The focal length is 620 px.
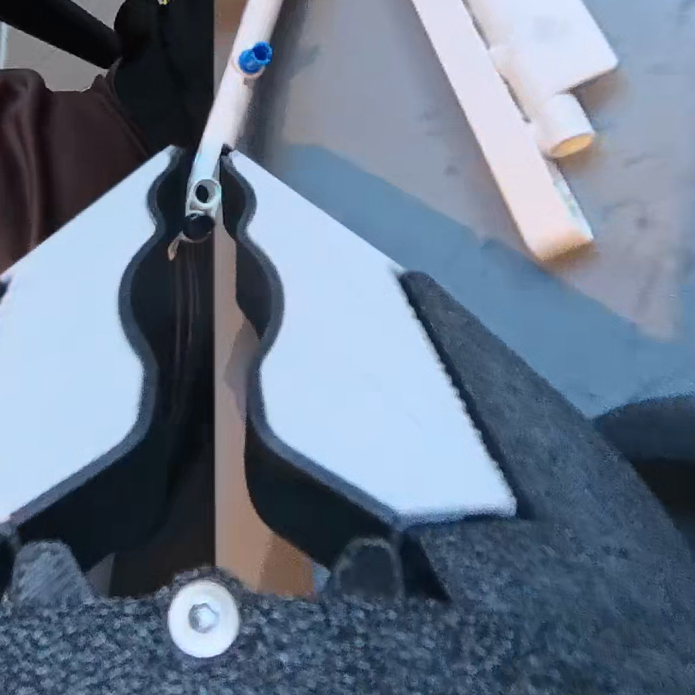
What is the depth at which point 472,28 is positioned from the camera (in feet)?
0.380

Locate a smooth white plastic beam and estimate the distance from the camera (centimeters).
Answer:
(246, 76), 13.2 centimeters

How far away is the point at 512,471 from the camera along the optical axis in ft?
0.256

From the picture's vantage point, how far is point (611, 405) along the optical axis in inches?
4.49

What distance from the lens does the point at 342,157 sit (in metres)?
0.141

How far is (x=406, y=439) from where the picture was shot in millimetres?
78

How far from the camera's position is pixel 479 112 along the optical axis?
0.116 meters

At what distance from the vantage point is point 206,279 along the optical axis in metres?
0.196

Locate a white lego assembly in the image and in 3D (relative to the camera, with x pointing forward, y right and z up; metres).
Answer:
[484, 40], at (0.117, 0.025, 0.059)

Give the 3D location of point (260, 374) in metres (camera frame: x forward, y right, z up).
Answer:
(0.081, -0.012, -0.003)

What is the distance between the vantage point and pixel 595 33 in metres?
0.106
